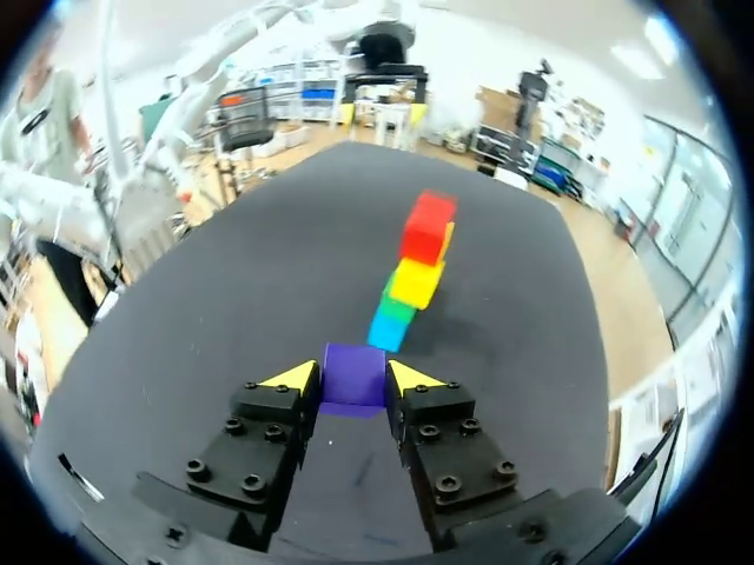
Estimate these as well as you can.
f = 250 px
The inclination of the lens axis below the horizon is 47°.
